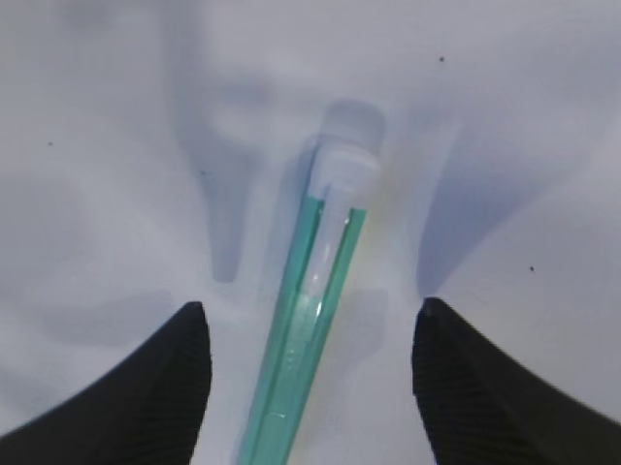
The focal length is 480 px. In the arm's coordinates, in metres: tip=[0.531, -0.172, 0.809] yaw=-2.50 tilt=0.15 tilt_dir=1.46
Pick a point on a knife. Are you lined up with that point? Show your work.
Knife: pixel (320, 282)
Where the gripper would land: (308, 311)
Error right in the picture ≈ 0.004 m
Error up in the picture ≈ 0.011 m
Picture right, in the arm's axes = (cos(yaw), sin(yaw)) = (cos(-2.50), sin(-2.50)) = (-0.801, -0.598)
Picture up, in the arm's axes = (-sin(yaw), cos(yaw)) = (0.598, -0.801)
Move = error right × picture right + error up × picture up = 0.004 × (-0.801, -0.598) + 0.011 × (0.598, -0.801) = (0.003, -0.011) m
Target = tip + move = (0.531, -0.172) + (0.003, -0.011) = (0.534, -0.183) m
Distance to move = √(0.003² + (-0.011)²) = 0.011 m
Lined up (within 0.02 m)? 0.011 < 0.02, so yes
